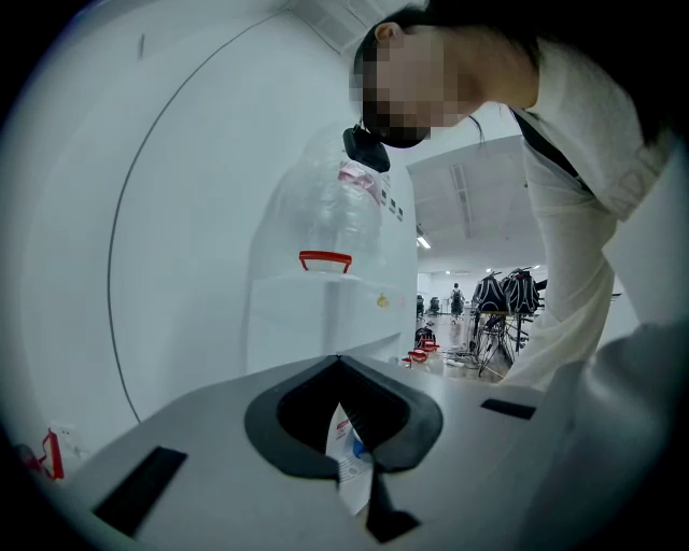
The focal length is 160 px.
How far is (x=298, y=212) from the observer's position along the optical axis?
348 millimetres

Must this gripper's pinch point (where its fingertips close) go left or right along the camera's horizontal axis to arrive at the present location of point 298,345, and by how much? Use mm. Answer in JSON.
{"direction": "left", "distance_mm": 77}

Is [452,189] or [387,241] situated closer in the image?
[387,241]

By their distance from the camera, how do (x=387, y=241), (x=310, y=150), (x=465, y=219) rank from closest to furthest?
(x=310, y=150) → (x=387, y=241) → (x=465, y=219)

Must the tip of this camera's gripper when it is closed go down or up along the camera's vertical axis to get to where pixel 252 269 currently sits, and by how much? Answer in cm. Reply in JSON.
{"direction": "up", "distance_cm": 6.7}

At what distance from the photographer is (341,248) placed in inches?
13.66

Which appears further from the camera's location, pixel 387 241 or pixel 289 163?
pixel 387 241

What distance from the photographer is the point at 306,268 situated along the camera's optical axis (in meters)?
0.361

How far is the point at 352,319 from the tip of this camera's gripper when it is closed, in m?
0.115

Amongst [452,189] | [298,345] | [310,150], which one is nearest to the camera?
[298,345]

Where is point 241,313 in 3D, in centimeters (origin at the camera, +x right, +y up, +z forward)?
(-25.3, -9.6, 35.5)

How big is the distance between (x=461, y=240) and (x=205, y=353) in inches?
244.97

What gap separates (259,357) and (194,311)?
7.04 inches

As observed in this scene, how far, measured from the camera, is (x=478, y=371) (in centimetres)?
177.5

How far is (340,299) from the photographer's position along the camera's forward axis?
0.212 m

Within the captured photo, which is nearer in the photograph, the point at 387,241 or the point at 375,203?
the point at 375,203

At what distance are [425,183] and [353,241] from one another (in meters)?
3.930

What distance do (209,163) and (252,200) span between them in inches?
5.98

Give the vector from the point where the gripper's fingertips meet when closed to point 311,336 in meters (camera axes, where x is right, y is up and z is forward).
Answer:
(-0.053, -0.031, 0.104)

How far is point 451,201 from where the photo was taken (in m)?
3.451

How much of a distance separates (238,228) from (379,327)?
397 millimetres

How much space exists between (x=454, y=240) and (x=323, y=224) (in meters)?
5.951

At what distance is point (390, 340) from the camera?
367 millimetres

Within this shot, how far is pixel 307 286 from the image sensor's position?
23.6 cm

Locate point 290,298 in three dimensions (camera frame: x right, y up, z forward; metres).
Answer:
(-0.090, -0.039, 0.260)

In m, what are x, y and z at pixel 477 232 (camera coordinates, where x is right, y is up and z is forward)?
(4.259, 1.350, 4.254)

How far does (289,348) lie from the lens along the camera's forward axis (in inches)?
9.62
